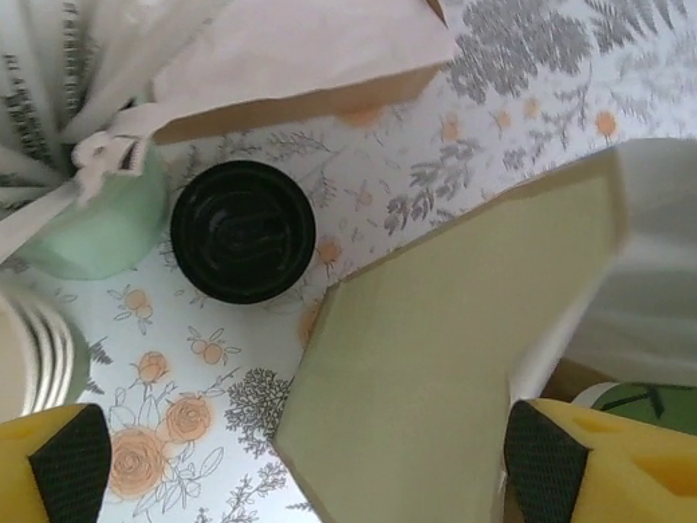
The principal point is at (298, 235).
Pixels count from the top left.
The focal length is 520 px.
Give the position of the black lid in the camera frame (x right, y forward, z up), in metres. -0.035, 0.339, 0.001
